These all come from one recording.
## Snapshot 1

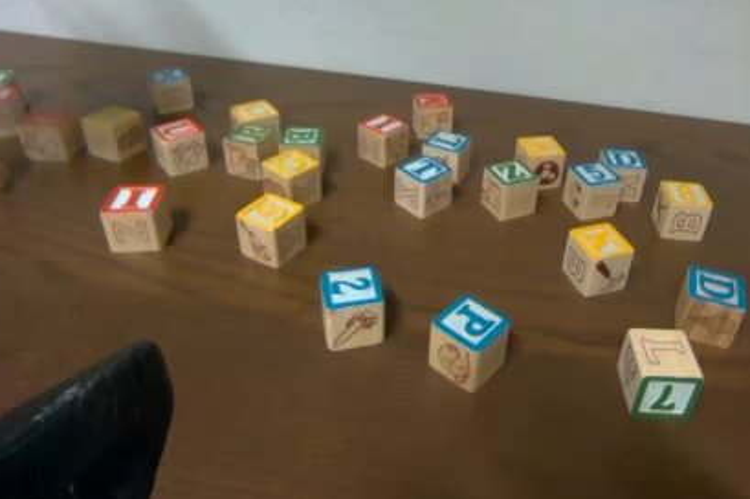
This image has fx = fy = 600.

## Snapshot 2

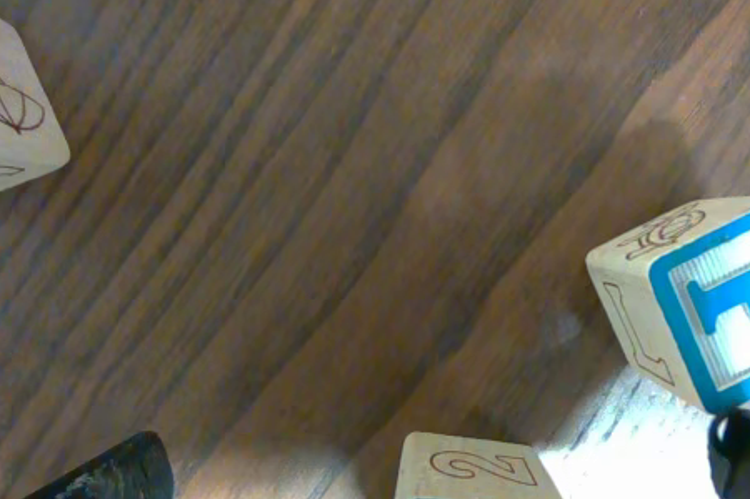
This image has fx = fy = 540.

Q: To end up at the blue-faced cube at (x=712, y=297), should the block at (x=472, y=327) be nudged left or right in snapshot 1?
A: right
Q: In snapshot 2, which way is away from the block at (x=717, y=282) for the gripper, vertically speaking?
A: down
